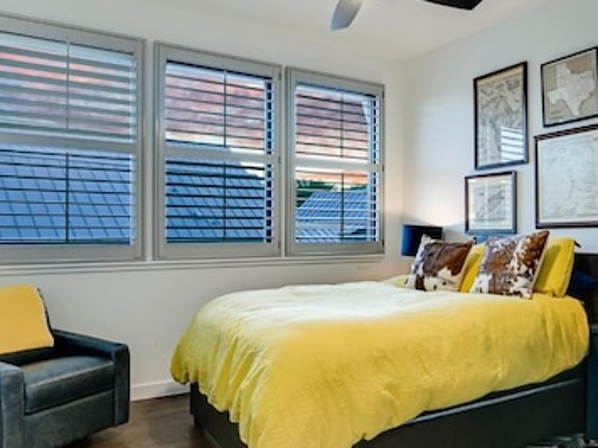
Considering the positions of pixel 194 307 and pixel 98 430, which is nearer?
pixel 98 430

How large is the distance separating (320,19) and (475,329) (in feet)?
9.28

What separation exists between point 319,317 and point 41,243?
226 centimetres

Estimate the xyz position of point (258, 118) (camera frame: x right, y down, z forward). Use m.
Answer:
(-0.31, -0.86, 4.54)

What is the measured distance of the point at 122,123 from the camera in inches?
160

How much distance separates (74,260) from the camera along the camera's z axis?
3923 millimetres

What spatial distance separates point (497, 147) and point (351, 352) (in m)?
2.60

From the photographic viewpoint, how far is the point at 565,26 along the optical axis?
142 inches

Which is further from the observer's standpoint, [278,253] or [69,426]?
[278,253]

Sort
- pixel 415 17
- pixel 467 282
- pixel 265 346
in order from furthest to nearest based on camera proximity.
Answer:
pixel 415 17 → pixel 467 282 → pixel 265 346

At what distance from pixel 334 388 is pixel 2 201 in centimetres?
272

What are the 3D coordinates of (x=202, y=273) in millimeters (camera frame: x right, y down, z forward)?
(-713, 386, 4305)

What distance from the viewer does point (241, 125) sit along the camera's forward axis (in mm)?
4467

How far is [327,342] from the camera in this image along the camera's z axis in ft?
7.26

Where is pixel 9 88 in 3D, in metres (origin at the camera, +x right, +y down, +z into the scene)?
(-1.83, -0.87, 3.81)

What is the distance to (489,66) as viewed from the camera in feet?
13.9

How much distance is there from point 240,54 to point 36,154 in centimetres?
165

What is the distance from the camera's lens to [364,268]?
16.4 feet

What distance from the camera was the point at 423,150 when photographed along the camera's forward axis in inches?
195

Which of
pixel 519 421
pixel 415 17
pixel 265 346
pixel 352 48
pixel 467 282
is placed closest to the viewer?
pixel 265 346

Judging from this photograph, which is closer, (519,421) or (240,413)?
(240,413)

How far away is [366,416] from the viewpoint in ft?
7.15

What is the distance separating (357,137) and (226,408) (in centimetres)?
311
